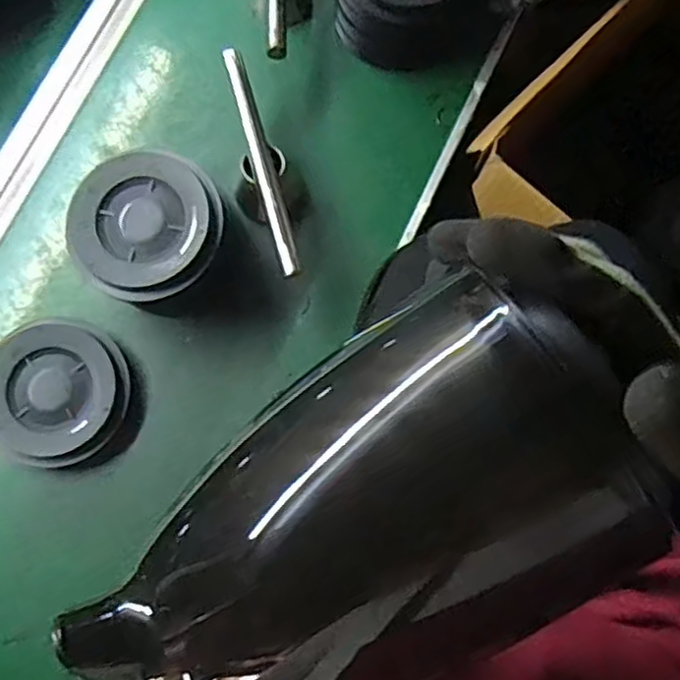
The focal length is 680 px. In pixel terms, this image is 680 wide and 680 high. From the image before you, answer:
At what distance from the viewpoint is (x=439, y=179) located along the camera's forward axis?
62.7 centimetres

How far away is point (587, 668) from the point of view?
39.1 centimetres

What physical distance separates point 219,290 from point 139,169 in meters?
0.12

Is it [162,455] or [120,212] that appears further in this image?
[162,455]

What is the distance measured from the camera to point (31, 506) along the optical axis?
1.888 ft

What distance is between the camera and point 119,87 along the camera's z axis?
642 mm

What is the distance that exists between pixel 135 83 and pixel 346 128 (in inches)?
8.07

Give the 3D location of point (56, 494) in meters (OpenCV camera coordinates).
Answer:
(-0.242, 0.132, 0.578)

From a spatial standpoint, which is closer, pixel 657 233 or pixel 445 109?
pixel 445 109

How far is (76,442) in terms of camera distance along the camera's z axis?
0.55m

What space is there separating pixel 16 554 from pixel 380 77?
1.769ft

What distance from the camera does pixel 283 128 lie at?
63.3 cm

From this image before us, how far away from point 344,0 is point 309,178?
6.22 inches

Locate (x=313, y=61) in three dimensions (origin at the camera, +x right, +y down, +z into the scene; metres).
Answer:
(-0.025, -0.267, 0.649)

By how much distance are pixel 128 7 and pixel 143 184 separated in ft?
0.79

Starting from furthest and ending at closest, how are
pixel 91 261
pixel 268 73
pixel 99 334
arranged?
pixel 268 73 > pixel 99 334 > pixel 91 261

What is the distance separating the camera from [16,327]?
588mm

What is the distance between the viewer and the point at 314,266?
609 mm

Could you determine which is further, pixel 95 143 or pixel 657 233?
pixel 657 233

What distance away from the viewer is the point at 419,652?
41.9cm

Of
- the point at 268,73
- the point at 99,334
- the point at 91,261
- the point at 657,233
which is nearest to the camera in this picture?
the point at 91,261

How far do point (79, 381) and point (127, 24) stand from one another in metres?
0.35

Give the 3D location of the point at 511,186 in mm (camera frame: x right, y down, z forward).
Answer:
(157, -140, 619)
